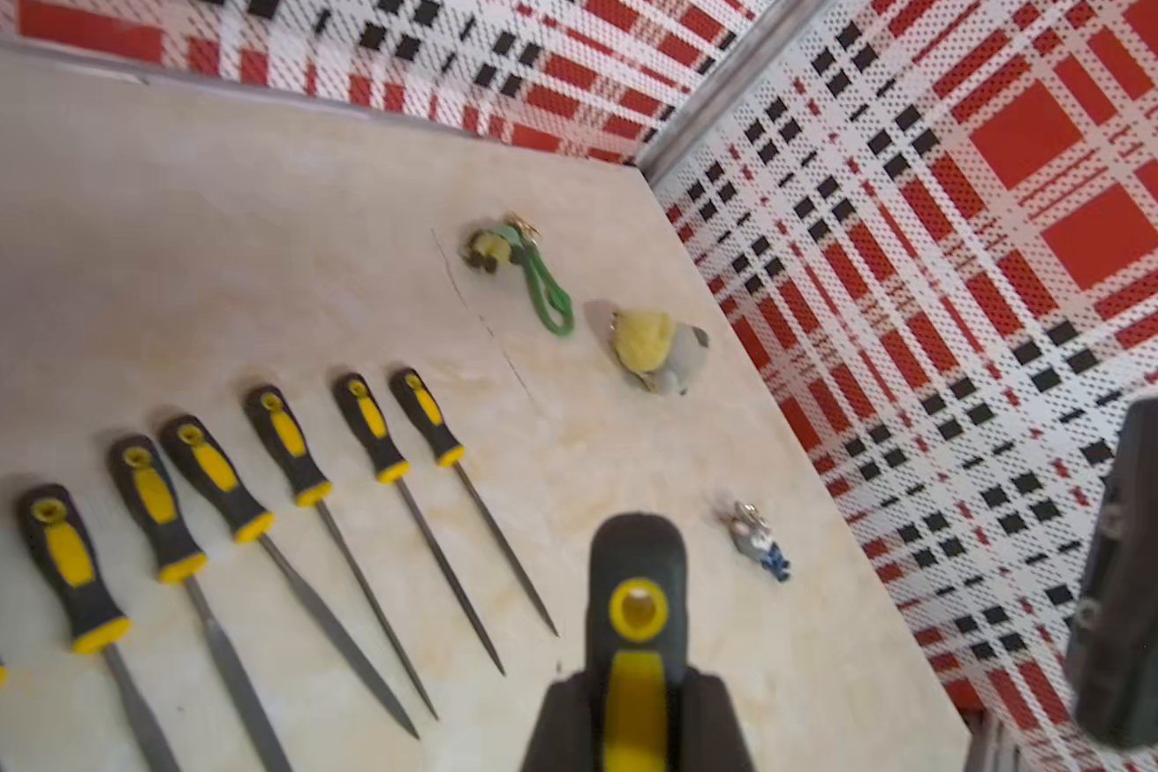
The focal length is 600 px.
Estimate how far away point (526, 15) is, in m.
0.52
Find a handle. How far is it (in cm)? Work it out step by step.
Pixel: (52, 528)
Edges: (33, 487), (106, 645)
Size in the image = sqrt((106 - 33)**2 + (645 - 487)**2) = 174 px
Actual size ~ 6.2 cm
Distance = focal length * actual size / size in the image = 600 * 6.2 / 174 = 21.4 cm
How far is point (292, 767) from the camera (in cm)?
24.5
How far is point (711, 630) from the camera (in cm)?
44.8
